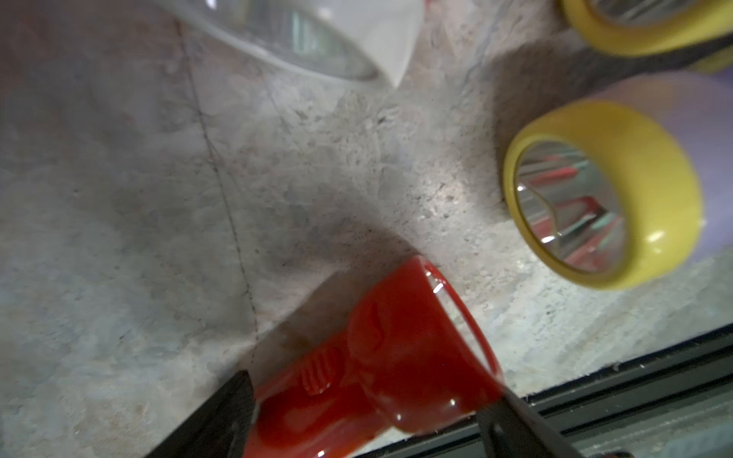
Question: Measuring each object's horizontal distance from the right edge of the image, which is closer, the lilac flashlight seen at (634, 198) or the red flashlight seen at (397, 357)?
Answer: the lilac flashlight

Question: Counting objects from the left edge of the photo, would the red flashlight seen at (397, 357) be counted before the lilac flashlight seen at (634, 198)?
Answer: yes

